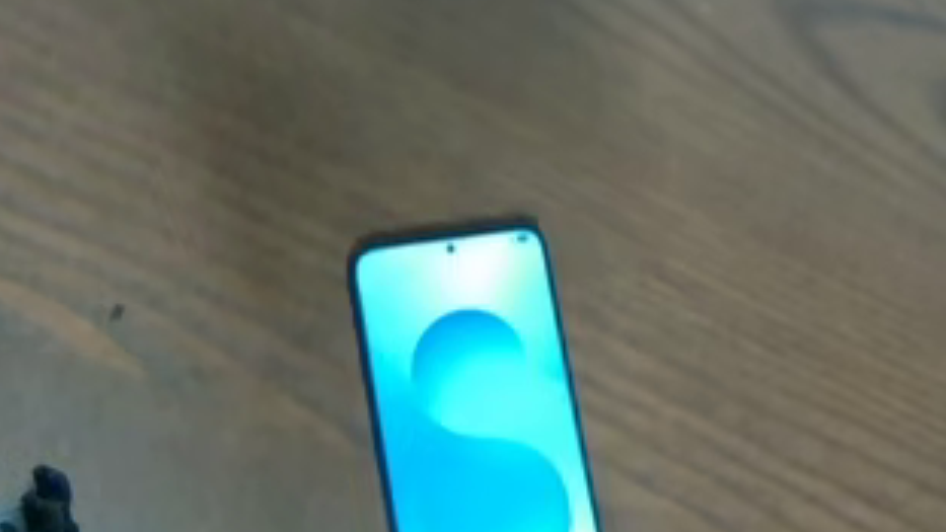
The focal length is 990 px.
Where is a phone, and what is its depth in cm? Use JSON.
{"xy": [460, 329], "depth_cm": 35.5}
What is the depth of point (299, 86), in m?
0.36
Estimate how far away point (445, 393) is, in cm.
34.8
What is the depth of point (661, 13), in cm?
42.9
